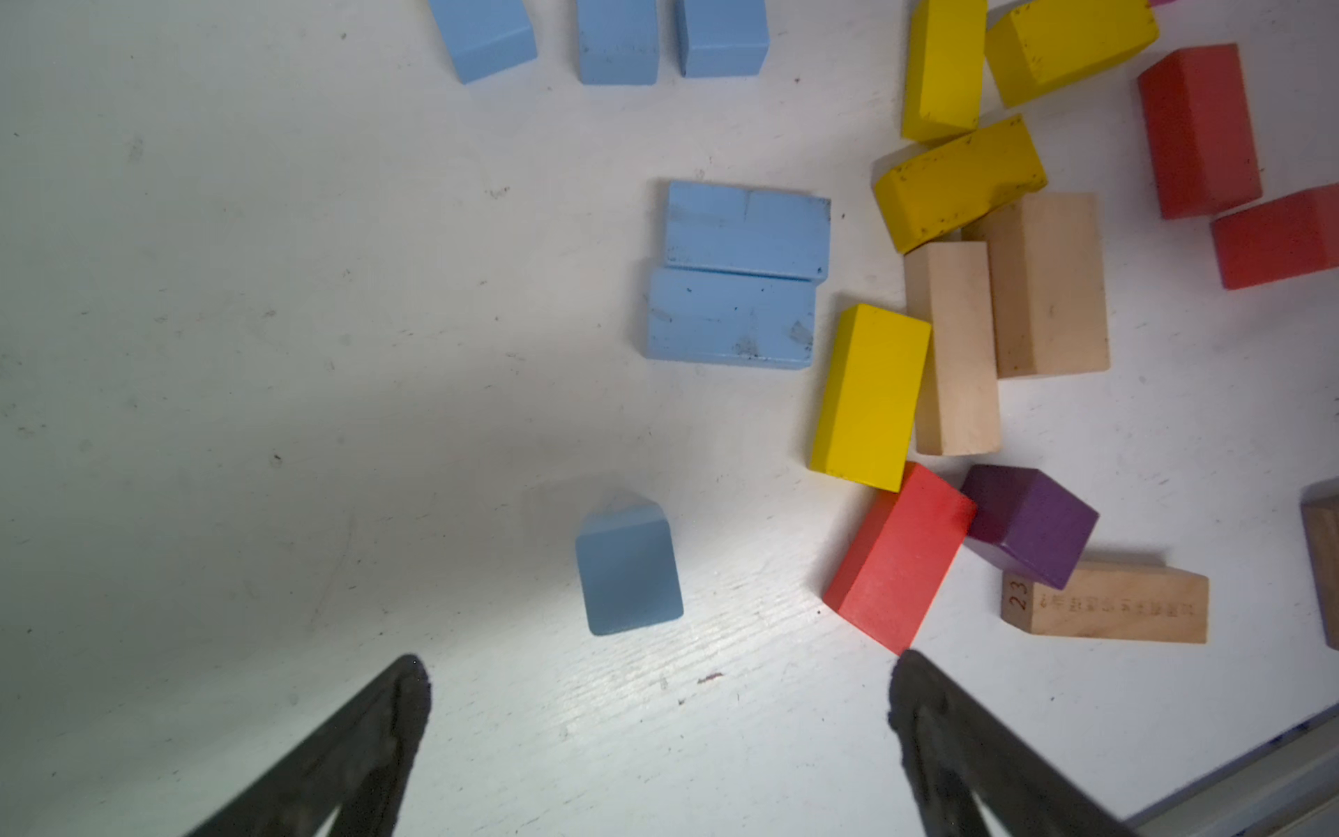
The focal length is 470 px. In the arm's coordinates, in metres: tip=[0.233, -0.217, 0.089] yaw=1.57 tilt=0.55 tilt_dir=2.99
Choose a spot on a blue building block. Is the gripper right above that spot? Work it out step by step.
Blue building block: at (625, 547)
Where the gripper would land: (647, 598)
Error right in the image: about -0.007 m
Error up in the image: about 0.015 m
Image right, in the arm's axes = (cos(yaw), sin(yaw)) = (cos(1.57), sin(1.57)) = (0.001, 1.000)
Image up, in the arm's axes = (-sin(yaw), cos(yaw)) = (-1.000, 0.001)
Move = error right * image right + error up * image up = -0.007 * (0.001, 1.000) + 0.015 * (-1.000, 0.001) = (-0.015, -0.007) m
Target = tip + move = (0.233, -0.217) + (-0.015, -0.007) = (0.218, -0.224) m
Distance to move = sqrt((-0.015)^2 + (-0.007)^2) = 0.017 m
Lined up (within 0.02 m)? 0.017 < 0.02, so yes
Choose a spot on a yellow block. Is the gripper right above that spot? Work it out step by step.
Yellow block: at (862, 440)
Where the gripper would land: (647, 598)
Error right in the image: about 0.079 m
Error up in the image: about 0.045 m
Image right, in the arm's axes = (cos(yaw), sin(yaw)) = (cos(1.57), sin(1.57)) = (0.001, 1.000)
Image up, in the arm's axes = (-sin(yaw), cos(yaw)) = (-1.000, 0.001)
Move = error right * image right + error up * image up = 0.079 * (0.001, 1.000) + 0.045 * (-1.000, 0.001) = (-0.045, 0.079) m
Target = tip + move = (0.233, -0.217) + (-0.045, 0.079) = (0.188, -0.138) m
Distance to move = sqrt((-0.045)^2 + 0.079^2) = 0.091 m
Lined up (within 0.02 m)? 0.091 >= 0.02, so no
